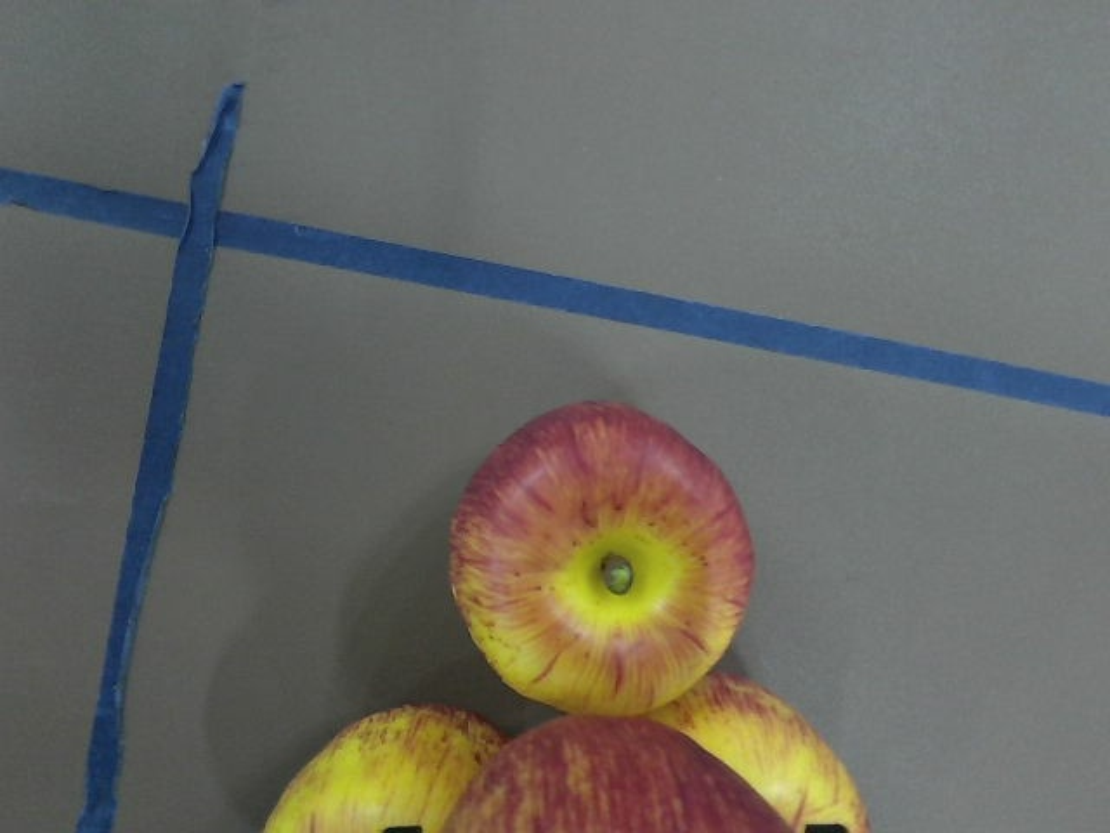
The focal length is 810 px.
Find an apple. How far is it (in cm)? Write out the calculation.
Pixel: (602, 563)
Opposite edges: (491, 454), (707, 670)
Apparent span = √((707 - 491)² + (670 - 454)²) = 305 px
Real span ≈ 6.3 cm
Depth = focal length × real span / apparent span = 810 × 6.3 / 305 = 16.7 cm
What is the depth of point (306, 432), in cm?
20.9
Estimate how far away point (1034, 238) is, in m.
0.23
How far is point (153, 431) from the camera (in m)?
0.20
